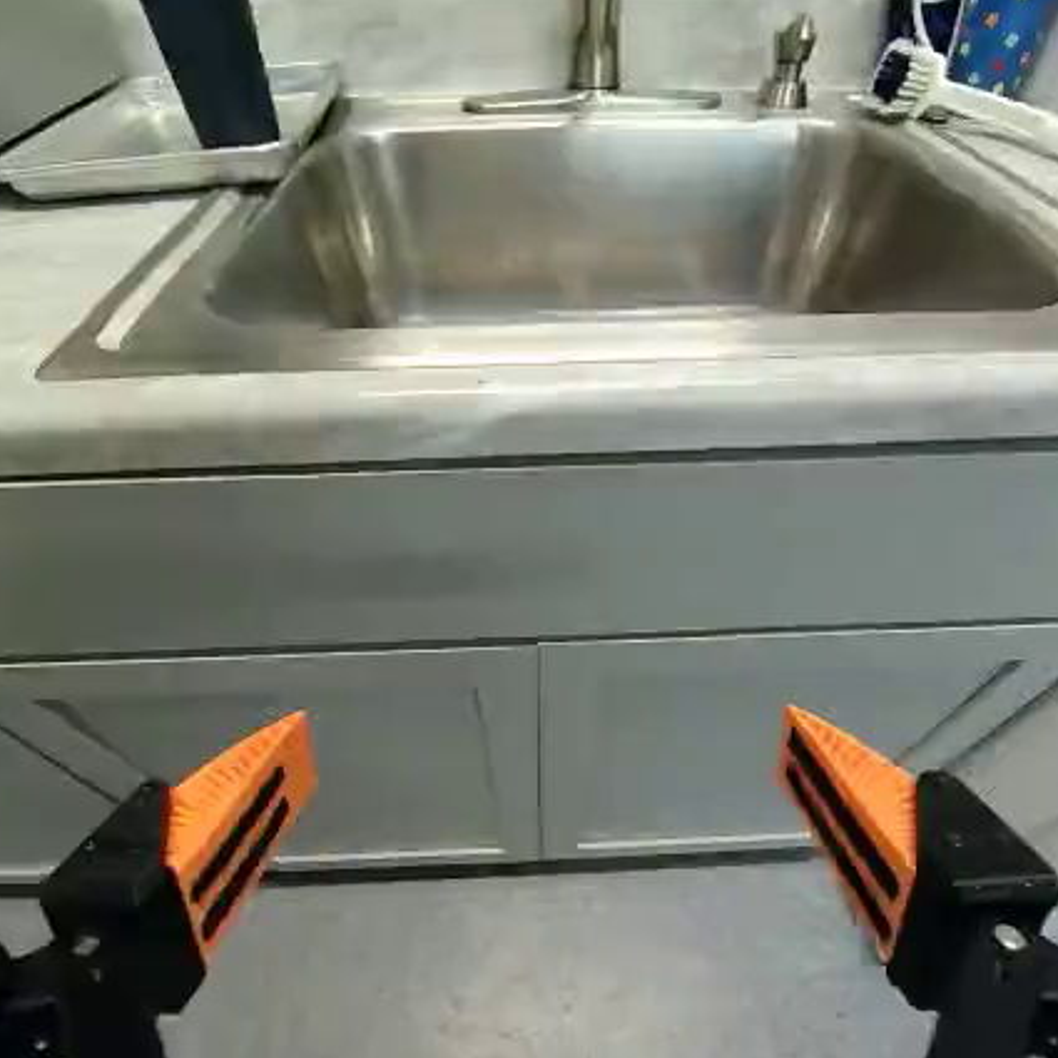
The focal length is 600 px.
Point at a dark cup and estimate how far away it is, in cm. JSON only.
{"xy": [207, 56], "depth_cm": 45.2}
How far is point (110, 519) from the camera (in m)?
0.32
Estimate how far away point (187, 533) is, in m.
0.33
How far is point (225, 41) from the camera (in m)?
0.45
